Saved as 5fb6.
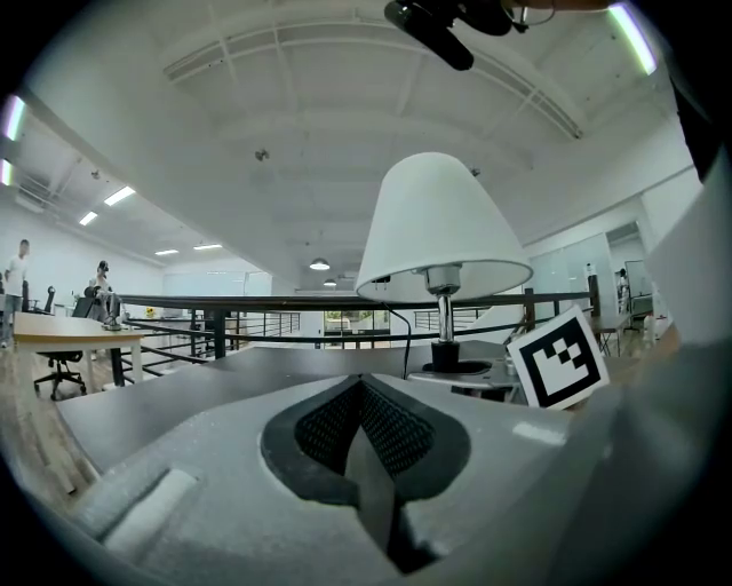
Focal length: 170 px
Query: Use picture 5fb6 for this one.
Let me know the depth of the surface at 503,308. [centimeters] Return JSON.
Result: {"answer_cm": 267}
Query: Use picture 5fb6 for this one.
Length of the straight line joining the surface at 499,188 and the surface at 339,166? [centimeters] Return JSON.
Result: {"answer_cm": 362}
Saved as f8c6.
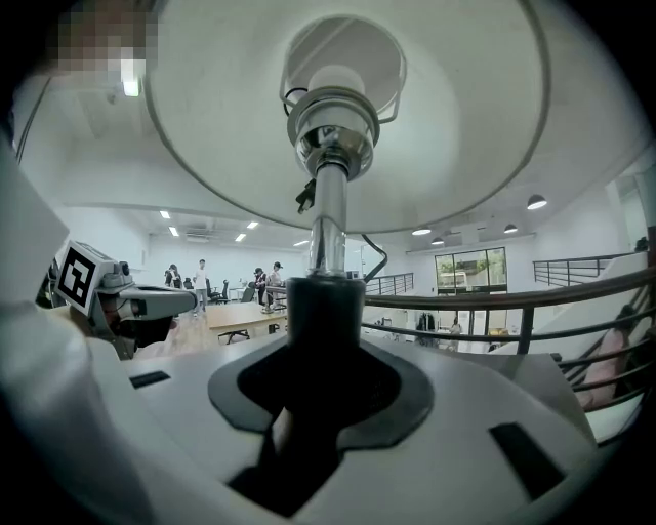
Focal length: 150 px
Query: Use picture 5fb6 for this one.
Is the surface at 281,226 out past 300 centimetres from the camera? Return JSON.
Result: {"answer": true}
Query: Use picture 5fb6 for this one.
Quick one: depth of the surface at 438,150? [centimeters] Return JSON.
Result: {"answer_cm": 242}
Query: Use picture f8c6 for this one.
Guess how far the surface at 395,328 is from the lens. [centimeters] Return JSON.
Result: {"answer_cm": 97}
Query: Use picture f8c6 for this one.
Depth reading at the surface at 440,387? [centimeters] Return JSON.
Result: {"answer_cm": 40}
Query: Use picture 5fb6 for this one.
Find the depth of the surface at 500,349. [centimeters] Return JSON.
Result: {"answer_cm": 63}
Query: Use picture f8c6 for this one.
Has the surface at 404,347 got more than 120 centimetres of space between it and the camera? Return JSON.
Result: {"answer": false}
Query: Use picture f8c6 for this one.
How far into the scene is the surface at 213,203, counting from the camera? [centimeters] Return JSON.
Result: {"answer_cm": 195}
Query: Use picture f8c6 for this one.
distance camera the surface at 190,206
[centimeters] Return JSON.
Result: {"answer_cm": 171}
